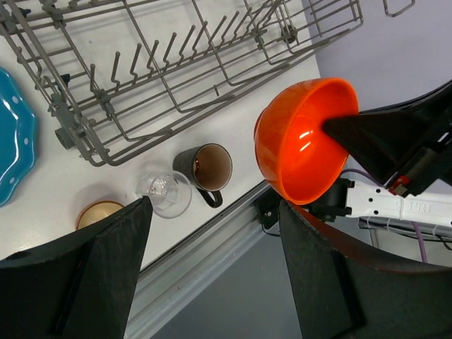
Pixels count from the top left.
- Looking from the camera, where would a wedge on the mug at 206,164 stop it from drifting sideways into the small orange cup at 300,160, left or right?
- Right
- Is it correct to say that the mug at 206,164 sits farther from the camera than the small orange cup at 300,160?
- Yes
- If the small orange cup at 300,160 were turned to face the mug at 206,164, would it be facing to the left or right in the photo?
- Left
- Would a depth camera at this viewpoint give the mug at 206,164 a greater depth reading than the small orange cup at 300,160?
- Yes
